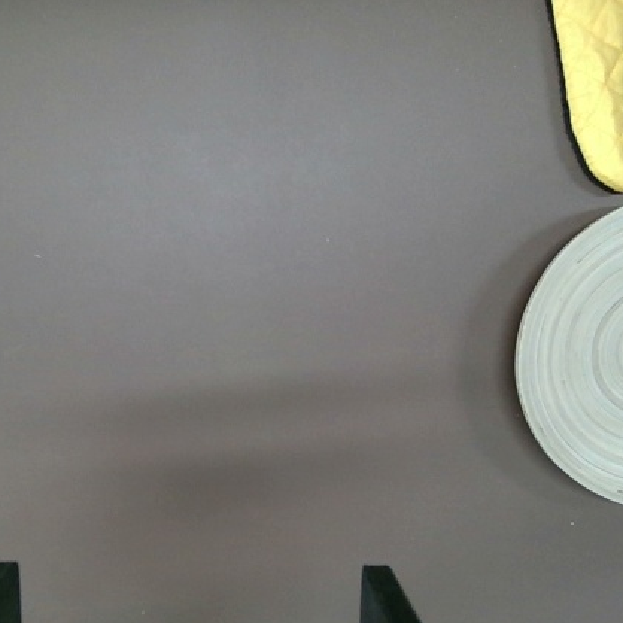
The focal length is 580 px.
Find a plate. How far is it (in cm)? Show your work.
Position in the image: (610, 325)
Opposite edges: (608, 215), (608, 498)
Apparent span = 498 - 215 = 283 px
Actual span: about 26.6 cm
Distance from the camera = focal length * actual span / apparent span = 580 * 26.6 / 283 = 54.5 cm
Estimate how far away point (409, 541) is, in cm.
59.4
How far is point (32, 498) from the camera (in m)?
0.595
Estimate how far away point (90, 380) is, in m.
0.574
